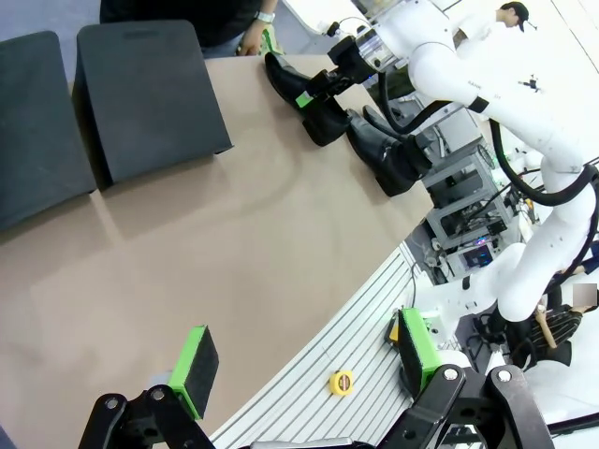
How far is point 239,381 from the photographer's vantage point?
0.475 metres

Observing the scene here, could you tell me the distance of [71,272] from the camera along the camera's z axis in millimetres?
376

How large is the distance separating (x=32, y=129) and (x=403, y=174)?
0.807 metres

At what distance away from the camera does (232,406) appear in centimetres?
45.1

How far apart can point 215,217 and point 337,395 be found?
50.8 centimetres

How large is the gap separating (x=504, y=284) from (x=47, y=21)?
7.665 feet

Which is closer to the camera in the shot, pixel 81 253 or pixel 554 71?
pixel 81 253

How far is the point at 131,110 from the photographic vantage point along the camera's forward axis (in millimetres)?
417

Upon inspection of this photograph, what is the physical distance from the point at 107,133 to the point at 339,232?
1.632 feet

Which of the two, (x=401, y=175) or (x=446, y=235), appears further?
(x=446, y=235)

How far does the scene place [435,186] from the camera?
2.958 metres

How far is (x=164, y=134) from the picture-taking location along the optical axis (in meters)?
0.453

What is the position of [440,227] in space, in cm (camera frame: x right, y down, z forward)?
(121.5, -2.2, 279.3)

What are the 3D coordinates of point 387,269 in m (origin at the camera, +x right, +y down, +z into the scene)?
(0.267, 0.121, 1.013)

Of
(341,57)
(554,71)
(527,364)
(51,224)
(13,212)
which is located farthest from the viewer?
(554,71)

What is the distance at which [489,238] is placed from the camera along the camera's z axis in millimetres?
2628

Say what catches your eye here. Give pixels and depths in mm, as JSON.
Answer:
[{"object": "table", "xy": [234, 242], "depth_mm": 556}]

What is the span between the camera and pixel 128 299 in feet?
1.366
